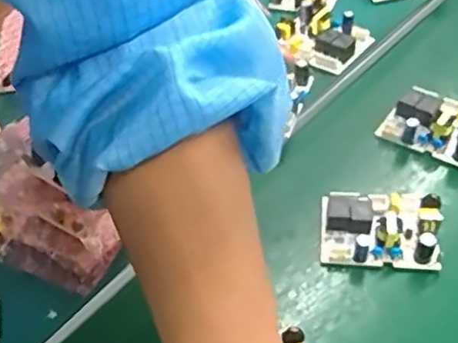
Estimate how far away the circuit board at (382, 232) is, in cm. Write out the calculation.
Opposite edges: (320, 227), (438, 232)
True size ≈ 8.5 cm
Size in the image = sqrt((438 - 320)^2 + (232 - 227)^2) = 118 px
Focal length ≈ 620 px
Distance from the camera = focal length * true size / size in the image = 620 * 8.5 / 118 = 44.7 cm
